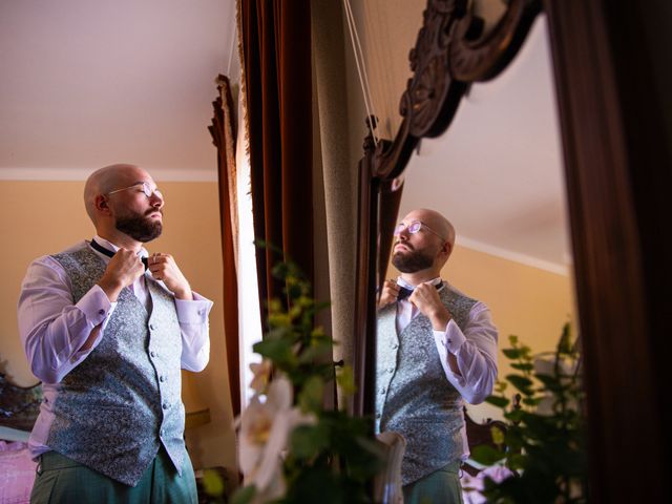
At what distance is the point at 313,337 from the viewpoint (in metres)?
0.64

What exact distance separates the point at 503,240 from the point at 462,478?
10.8 inches

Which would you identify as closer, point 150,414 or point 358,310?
point 358,310

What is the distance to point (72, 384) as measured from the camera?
1.60 meters

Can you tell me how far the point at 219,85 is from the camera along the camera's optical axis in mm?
3469

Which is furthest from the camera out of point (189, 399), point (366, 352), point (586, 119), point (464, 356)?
point (189, 399)

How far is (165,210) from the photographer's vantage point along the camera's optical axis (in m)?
4.54

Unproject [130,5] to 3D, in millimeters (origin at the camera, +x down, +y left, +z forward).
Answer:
(-1087, 907, 2902)

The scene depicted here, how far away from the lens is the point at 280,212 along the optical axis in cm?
151

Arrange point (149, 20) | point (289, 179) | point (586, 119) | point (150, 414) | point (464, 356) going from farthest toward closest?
point (149, 20)
point (150, 414)
point (289, 179)
point (464, 356)
point (586, 119)

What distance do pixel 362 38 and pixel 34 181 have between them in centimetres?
368

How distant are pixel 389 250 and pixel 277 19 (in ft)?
2.83

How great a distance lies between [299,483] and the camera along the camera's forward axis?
49cm

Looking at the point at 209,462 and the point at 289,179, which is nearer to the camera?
the point at 289,179

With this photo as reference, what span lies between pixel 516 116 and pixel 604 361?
262mm

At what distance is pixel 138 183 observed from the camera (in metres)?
1.88

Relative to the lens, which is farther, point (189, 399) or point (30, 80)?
point (189, 399)

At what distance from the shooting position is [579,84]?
493mm

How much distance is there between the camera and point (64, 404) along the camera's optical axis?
62.1 inches

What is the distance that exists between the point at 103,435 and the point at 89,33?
219cm

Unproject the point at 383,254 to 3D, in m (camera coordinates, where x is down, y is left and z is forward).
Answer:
(0.00, -0.07, 1.00)

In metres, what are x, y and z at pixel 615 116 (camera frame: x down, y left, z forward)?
(-0.09, -0.19, 0.46)

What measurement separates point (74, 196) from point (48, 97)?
0.98 m
